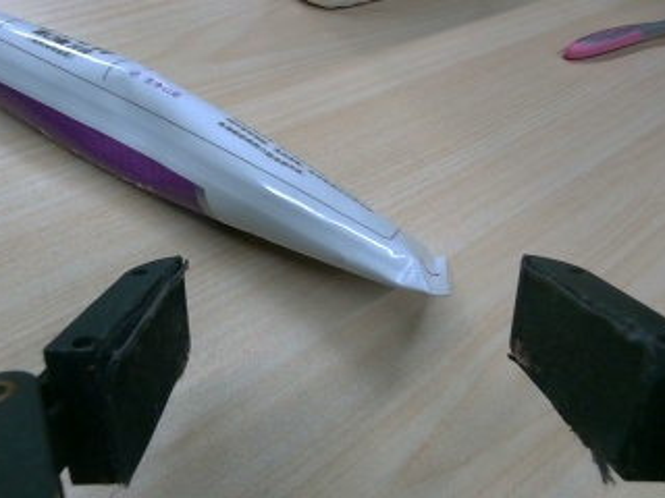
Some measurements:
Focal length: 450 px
what's the real distance the surface at (406, 25) to the surface at (213, 183)
Use a full sentence. The segment joining the surface at (406, 25) and the surface at (213, 183) has a length of 164 millimeters.
Is the distance from the camera to the toothpaste tube located at (188, 156) smaller than the distance from the camera to the surface at (246, 46)? Yes or no? Answer 'not visible' if you can't see it. Yes
How far does the surface at (659, 216) lie from the point of view of this shot? Use a full sentence. The range from the camera to the surface at (659, 216) is 186 millimeters.
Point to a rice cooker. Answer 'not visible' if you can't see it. not visible
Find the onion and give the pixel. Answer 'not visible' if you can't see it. not visible
